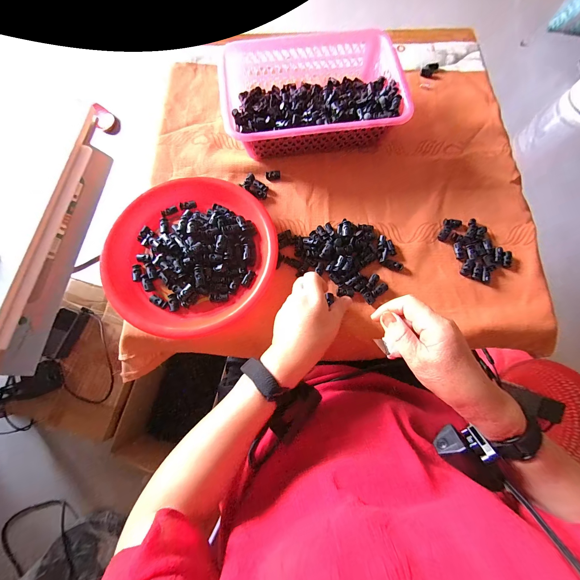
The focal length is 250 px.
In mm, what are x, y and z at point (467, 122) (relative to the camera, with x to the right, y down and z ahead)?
(347, -327, 482)

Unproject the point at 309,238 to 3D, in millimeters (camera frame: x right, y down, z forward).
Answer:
(32, -86, 410)

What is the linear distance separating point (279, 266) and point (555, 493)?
40.1 centimetres

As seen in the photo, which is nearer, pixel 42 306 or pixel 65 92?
pixel 42 306

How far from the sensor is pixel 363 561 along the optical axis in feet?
0.572

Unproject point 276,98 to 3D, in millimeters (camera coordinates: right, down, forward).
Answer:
(-25, -348, 448)

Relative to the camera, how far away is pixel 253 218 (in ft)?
1.327

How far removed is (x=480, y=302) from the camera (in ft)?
1.296

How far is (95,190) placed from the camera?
0.566 metres

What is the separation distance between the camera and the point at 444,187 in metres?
0.446

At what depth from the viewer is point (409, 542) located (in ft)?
0.615

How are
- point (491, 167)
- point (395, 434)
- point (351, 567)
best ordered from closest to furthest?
1. point (351, 567)
2. point (395, 434)
3. point (491, 167)

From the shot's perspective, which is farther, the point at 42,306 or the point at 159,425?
the point at 159,425

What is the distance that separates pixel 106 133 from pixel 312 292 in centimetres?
131.5

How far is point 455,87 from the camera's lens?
503mm

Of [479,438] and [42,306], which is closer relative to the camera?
[479,438]

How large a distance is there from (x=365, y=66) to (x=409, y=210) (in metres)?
0.308

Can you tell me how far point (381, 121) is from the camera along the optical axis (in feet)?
1.314

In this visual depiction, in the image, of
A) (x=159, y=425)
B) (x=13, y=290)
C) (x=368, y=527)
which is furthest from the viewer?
(x=159, y=425)

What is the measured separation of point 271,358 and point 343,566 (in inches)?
6.94

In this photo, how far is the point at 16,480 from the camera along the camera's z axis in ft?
2.580

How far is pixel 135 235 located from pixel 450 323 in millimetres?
449

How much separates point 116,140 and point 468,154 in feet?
4.421
